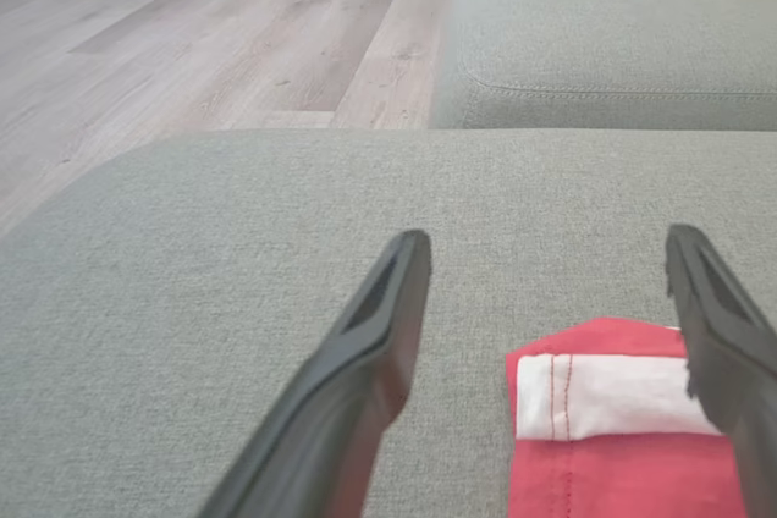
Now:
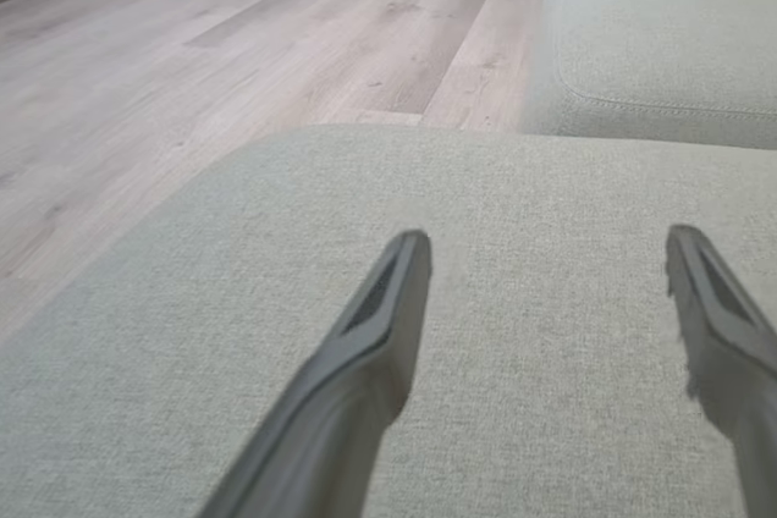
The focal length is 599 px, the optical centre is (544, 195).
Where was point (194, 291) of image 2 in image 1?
[23, 340]
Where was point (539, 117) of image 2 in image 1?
[445, 109]
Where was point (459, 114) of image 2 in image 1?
[374, 109]
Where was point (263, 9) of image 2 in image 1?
[157, 8]
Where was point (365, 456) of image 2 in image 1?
on the gripper
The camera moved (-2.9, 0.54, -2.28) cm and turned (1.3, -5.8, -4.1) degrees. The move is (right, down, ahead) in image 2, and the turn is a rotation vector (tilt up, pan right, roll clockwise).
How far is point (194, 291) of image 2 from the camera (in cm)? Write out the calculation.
In image 1: (23, 340)
Lens distortion: too large to triangulate
Depth by eye ~ 29.0 cm
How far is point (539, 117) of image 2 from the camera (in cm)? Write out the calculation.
In image 1: (445, 109)
Lens distortion: small
Corrected for the turn = (445, 109) rotated by (-1.3, 5.8, 4.1) degrees = (512, 119)
Disparity in x = 512 - 539 = -27 px
Pixels from centre = 512 - 544 = -32 px
Depth = (focal length * move right - pixels from centre * move ahead) / disparity = (599 * (-2.9) - (-32) * (-2.28)) / (-27) = (-1737.1 - 72.96) / (-27) = -1810.06 / (-27) = 67.0 cm
